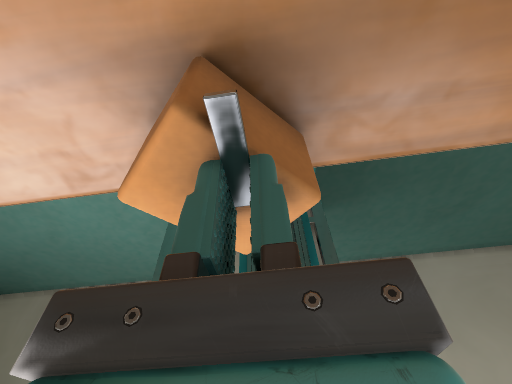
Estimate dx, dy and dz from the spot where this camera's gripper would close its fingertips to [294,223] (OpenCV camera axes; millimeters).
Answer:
(121, 96, 641)

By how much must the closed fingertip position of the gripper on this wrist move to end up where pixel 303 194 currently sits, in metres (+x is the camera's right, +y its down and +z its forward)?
(0.032, 0.004, 0.005)

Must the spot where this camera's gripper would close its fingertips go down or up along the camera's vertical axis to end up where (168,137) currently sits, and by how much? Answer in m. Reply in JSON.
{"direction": "up", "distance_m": 0.021}

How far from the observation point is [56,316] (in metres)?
0.066

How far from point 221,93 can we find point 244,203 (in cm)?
5.7

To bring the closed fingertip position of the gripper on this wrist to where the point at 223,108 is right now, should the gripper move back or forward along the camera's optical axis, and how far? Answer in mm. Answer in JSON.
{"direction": "back", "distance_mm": 33}

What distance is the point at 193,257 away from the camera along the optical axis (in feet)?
0.260

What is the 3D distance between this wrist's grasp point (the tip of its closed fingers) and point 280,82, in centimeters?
7.8

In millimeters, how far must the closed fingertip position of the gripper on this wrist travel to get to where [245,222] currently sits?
28

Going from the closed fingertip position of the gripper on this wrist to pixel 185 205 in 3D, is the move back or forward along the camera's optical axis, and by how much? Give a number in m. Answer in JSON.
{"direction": "back", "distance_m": 0.033}

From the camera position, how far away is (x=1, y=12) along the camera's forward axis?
13.6cm

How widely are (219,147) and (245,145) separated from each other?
0.036 feet

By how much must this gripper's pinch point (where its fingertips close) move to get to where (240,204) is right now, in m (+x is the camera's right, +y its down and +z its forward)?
(-0.001, 0.009, 0.003)

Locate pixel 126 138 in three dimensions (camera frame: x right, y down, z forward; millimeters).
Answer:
(-94, -39, 188)

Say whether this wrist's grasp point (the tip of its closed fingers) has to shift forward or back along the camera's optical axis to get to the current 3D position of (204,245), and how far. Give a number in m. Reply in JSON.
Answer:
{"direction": "back", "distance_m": 0.047}

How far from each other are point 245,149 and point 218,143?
0.038 feet

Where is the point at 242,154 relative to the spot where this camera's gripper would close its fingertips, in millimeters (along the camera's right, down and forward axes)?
(1, -14, -18)

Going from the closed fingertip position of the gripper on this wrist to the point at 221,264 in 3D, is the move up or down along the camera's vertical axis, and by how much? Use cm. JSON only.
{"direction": "down", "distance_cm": 2.9}

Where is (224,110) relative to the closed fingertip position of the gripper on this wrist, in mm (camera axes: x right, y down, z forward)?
(-5, -29, -32)

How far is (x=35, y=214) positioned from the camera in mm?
1316
